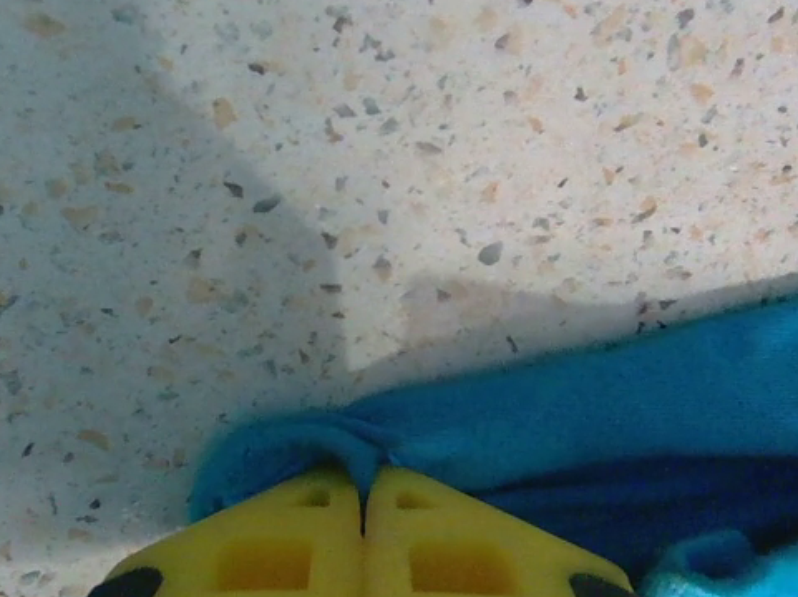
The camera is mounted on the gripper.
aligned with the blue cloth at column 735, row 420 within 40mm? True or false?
false
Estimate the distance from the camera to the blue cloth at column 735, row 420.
approx. 96mm
